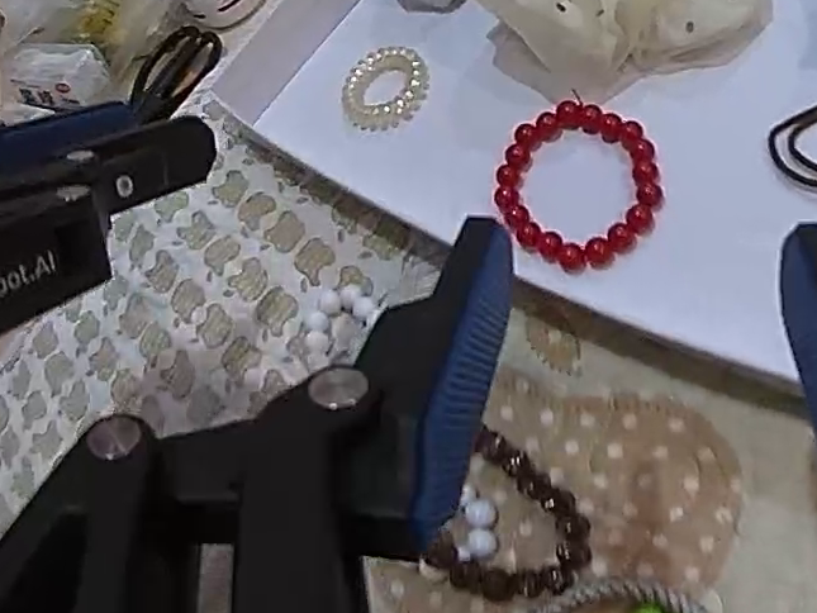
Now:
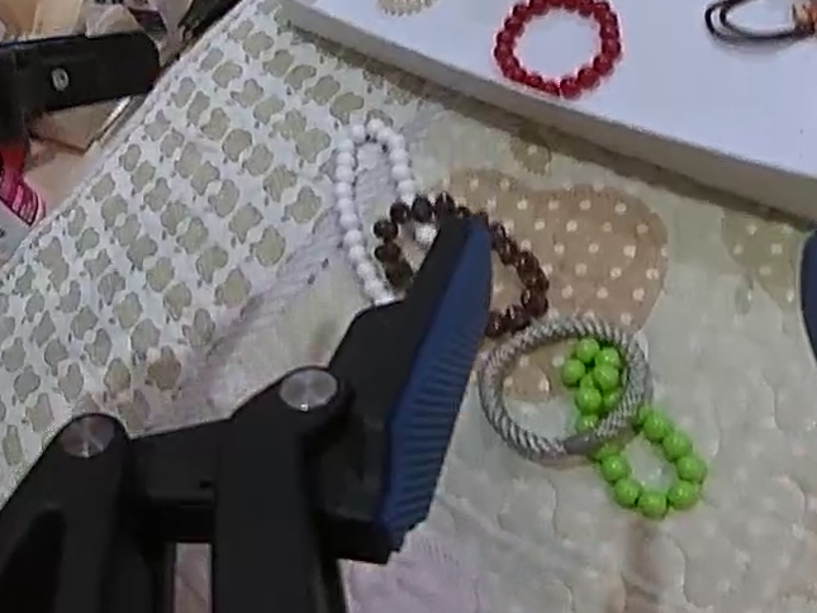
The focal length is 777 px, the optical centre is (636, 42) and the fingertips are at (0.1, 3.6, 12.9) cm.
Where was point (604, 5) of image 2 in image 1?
[636, 129]
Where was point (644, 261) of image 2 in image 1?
[711, 499]
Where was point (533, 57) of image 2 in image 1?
[547, 205]
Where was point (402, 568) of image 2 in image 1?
out of view
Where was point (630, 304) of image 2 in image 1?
[696, 556]
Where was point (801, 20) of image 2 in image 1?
out of view
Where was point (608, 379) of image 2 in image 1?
out of view
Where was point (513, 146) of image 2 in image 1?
[530, 331]
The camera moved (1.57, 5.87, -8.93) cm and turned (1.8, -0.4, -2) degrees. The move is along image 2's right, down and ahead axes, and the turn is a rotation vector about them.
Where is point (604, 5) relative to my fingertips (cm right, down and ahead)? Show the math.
In image 1: (636, 129)
Lens distortion: small
With the camera's turn undone = (636, 129) rotated by (-1.8, 0.4, 2) degrees = (638, 154)
Shift in y = 154 - 5 = 149 px
Pixels from centre = 154 - 42 = 112 px
Depth = (focal length · move down - pixels from centre · move ahead) / shift = (777 · 5.87 - 112 · (-8.93)) / 149 = (4560.99 - (-1000.16)) / 149 = 5561.15 / 149 = 37.3 cm
Right of the camera = (x - centre x) · depth / focal length = (604 - 636) · 37.3 / 777 = -1.5 cm
Down from the camera = (y - centre y) · depth / focal length = (5 - 42) · 37.3 / 777 = -1.8 cm
Offset = (right, down, depth) - fingertips = (-1.5, -1.8, 37.3) - (0.1, 3.6, 12.9) = (-1.6, -5.4, 24.4) cm
Would the fingertips close on that exact spot? no
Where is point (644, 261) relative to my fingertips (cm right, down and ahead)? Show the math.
In image 1: (711, 499)
Lens distortion: too large to triangulate
Depth by eye ≈ 28.5 cm
Right of the camera ≈ 0.3 cm
Down from the camera ≈ 8.3 cm
Offset = (right, down, depth) - fingertips = (0.3, 8.3, 28.5) - (0.1, 3.6, 12.9) = (0.2, 4.7, 15.6) cm
Would the fingertips close on that exact spot? no
